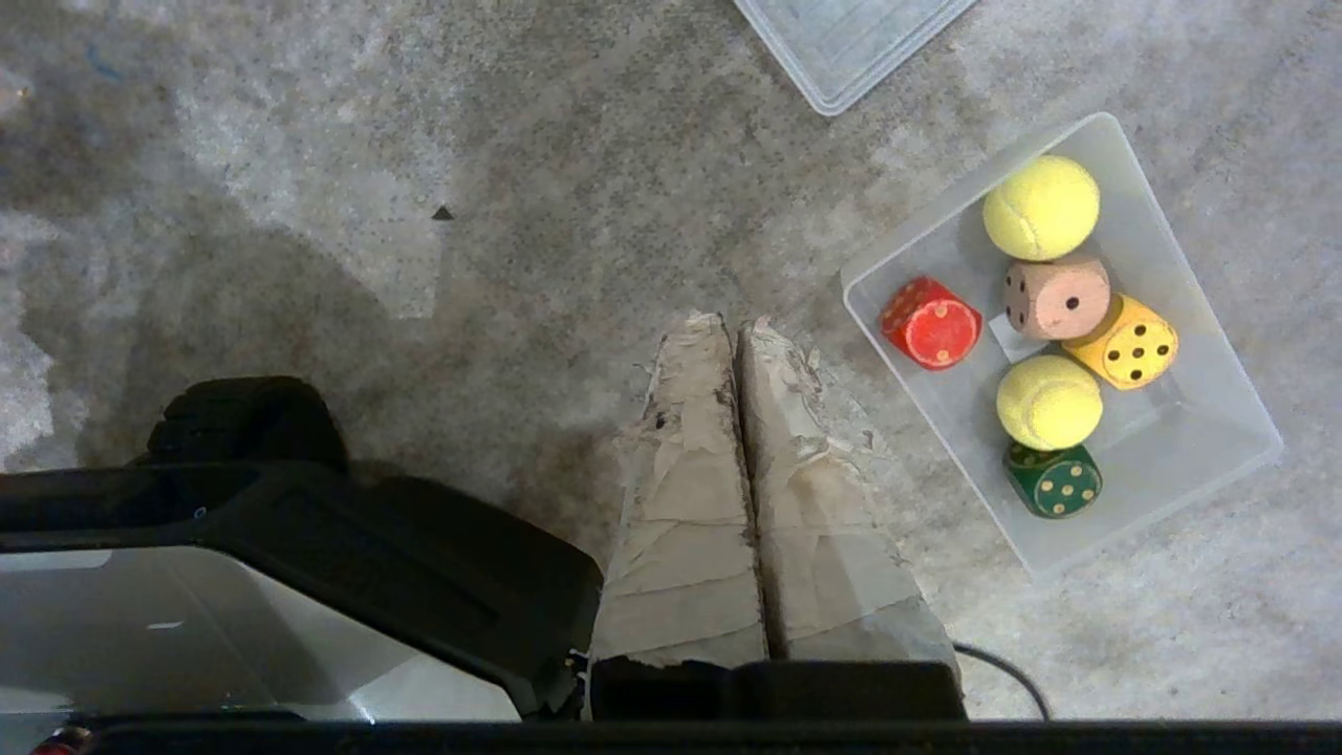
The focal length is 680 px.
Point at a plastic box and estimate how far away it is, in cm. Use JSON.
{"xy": [1186, 440], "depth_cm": 47.5}
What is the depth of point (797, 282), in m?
0.481
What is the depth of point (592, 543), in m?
0.566
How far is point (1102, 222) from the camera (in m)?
0.411
